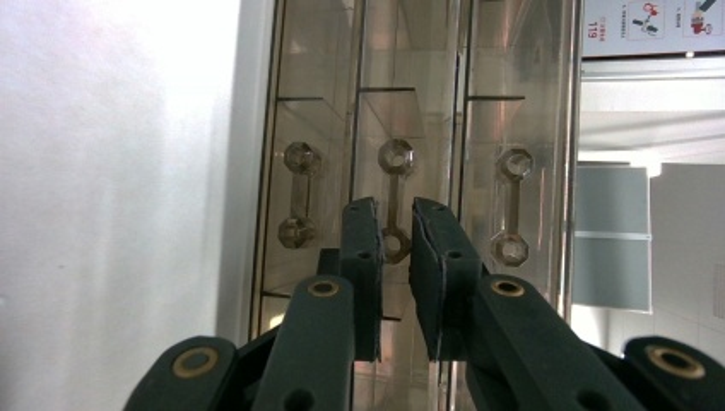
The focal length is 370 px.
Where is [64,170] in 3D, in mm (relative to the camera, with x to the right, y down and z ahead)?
(-53, -6, 66)

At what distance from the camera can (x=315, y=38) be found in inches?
4.56

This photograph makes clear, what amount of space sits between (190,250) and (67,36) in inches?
2.15

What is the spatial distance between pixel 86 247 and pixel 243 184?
0.185 feet

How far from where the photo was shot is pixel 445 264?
7.7cm

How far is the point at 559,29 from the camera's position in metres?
0.097

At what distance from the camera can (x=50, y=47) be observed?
0.062 meters

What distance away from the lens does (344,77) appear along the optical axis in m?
0.114

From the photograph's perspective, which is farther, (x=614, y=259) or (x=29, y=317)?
(x=614, y=259)

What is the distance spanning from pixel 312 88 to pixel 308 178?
0.094 feet

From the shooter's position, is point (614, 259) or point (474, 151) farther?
point (614, 259)

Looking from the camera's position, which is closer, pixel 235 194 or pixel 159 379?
pixel 159 379

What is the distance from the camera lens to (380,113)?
11.2cm

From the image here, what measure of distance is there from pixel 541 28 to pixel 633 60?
1337 mm

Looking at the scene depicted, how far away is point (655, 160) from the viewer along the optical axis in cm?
152.9

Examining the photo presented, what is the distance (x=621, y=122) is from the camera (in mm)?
1251

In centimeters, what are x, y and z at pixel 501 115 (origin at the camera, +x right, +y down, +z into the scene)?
(3.7, -2.4, 9.9)

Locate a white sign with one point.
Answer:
(654, 26)

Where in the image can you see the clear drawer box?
(411,129)
